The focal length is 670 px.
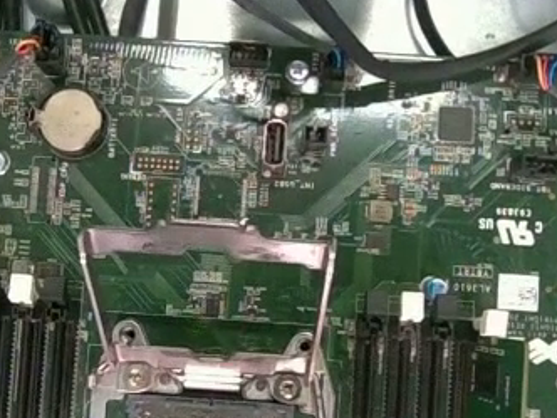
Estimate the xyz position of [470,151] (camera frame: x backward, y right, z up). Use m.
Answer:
(-0.218, 0.061, 0.018)

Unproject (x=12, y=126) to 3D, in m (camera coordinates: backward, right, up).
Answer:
(-0.215, -0.086, 0.026)

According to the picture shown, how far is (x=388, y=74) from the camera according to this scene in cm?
20.7

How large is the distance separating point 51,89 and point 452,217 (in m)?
0.13

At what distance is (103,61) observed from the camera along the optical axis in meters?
0.22

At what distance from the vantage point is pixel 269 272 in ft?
0.69

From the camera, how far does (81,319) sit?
0.21 m

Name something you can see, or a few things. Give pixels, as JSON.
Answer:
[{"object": "cpu cover", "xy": [205, 242]}]

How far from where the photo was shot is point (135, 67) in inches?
8.62

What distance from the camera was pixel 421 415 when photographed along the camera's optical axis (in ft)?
0.66

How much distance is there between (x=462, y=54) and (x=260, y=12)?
0.07 metres

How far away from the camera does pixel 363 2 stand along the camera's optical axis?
238 millimetres

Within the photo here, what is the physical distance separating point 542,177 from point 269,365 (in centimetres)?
10.6

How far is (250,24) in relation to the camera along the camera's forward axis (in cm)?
23.5

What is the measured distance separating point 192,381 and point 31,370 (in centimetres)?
5.1
